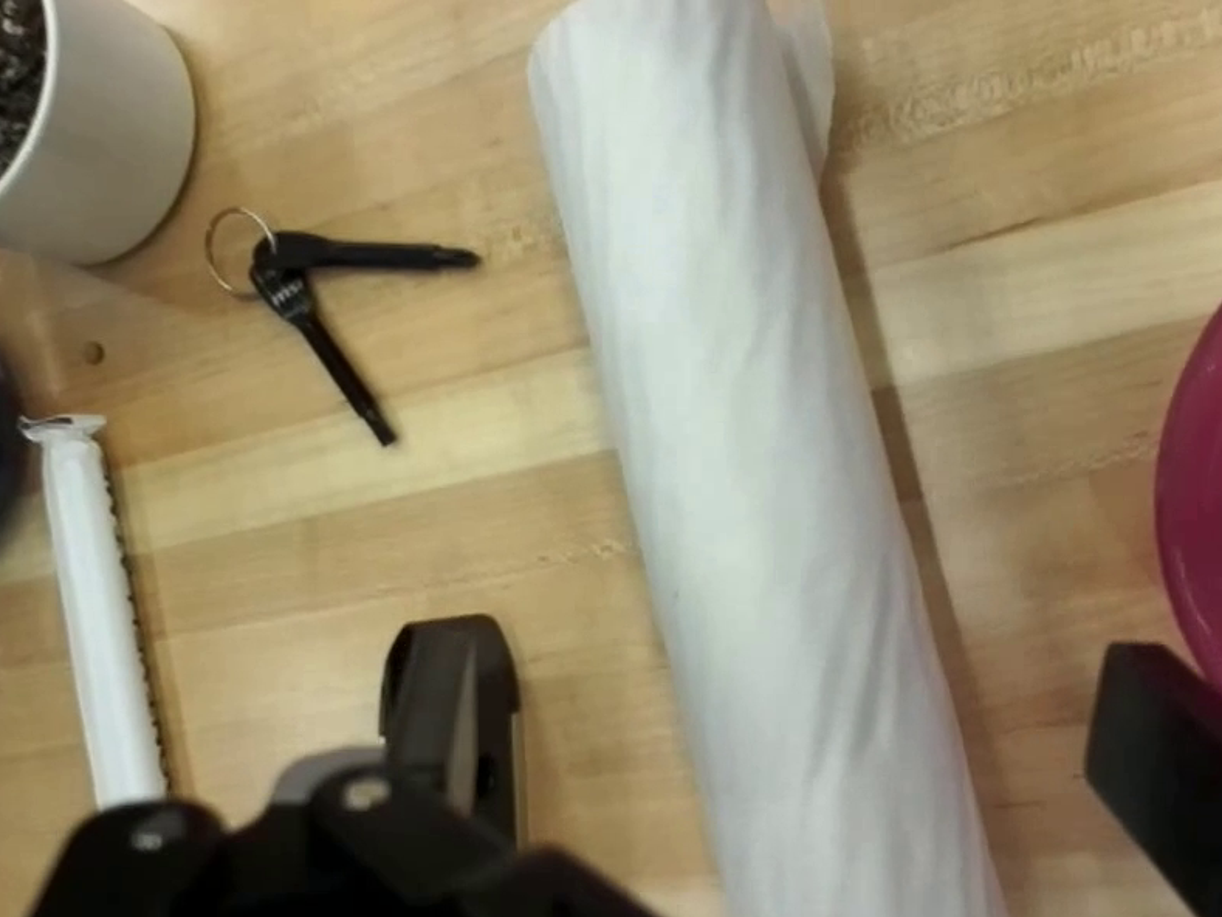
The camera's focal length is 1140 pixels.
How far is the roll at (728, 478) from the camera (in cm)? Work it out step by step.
True span ~ 5.2 cm
Edges: (629, 499), (881, 448)
Span in the image = sqrt((881 - 629)**2 + (499 - 448)**2) = 257 px
Depth = focal length * true span / span in the image = 1140 * 5.2 / 257 = 23.1 cm
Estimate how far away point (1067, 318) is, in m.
0.244
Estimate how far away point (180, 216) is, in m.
0.332
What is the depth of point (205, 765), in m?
0.335
